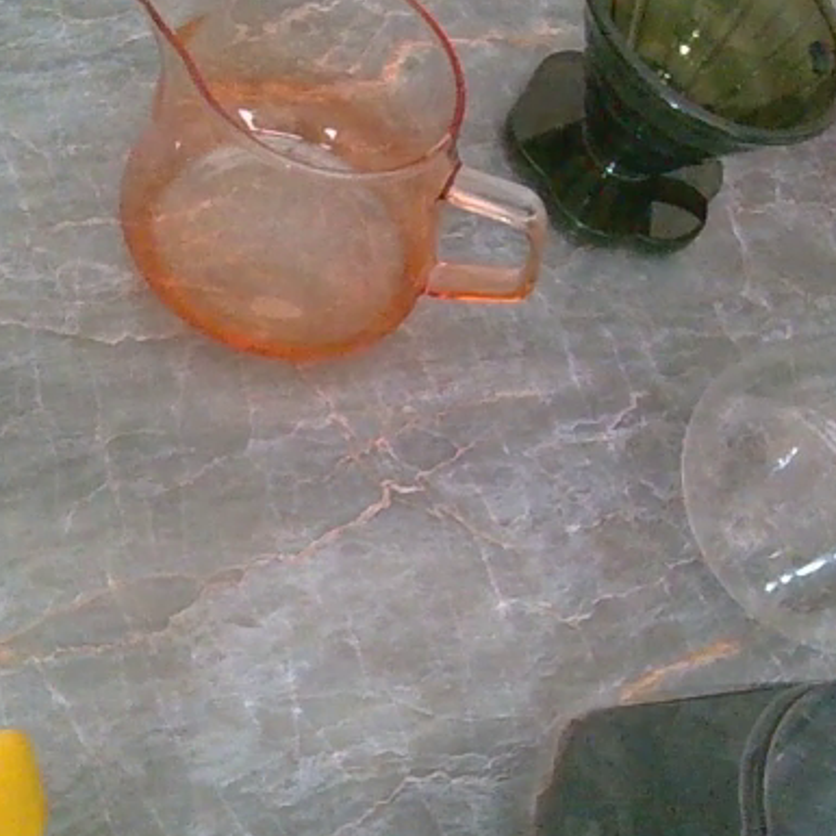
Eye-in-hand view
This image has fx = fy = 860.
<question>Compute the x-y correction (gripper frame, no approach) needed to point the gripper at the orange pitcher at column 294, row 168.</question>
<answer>Left: 4.1 cm and up: 4.5 cm.</answer>
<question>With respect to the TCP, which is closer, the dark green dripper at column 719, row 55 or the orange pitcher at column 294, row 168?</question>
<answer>The orange pitcher.</answer>
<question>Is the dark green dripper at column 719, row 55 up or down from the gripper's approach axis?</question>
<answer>Up.</answer>
